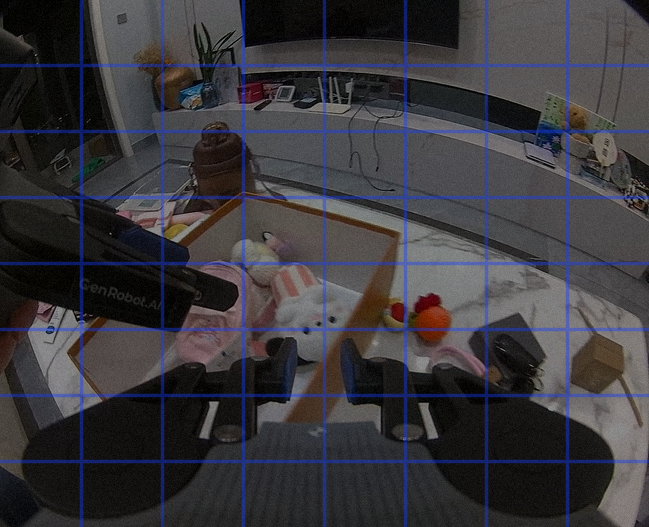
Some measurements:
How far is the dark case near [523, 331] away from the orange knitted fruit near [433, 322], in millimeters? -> Approx. 118mm.
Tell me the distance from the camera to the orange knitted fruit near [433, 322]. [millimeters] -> Approx. 321mm.
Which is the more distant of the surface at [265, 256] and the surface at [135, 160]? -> The surface at [135, 160].
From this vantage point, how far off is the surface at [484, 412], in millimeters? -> Approx. 59mm.
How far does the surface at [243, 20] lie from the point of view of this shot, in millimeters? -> Approx. 1264mm.
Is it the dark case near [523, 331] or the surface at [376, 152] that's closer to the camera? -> The dark case near [523, 331].
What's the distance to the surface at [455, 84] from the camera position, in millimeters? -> Approx. 1122mm.
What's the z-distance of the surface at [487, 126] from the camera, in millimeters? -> Approx. 1181mm.
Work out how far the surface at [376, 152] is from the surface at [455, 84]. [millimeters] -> Approx. 533mm.
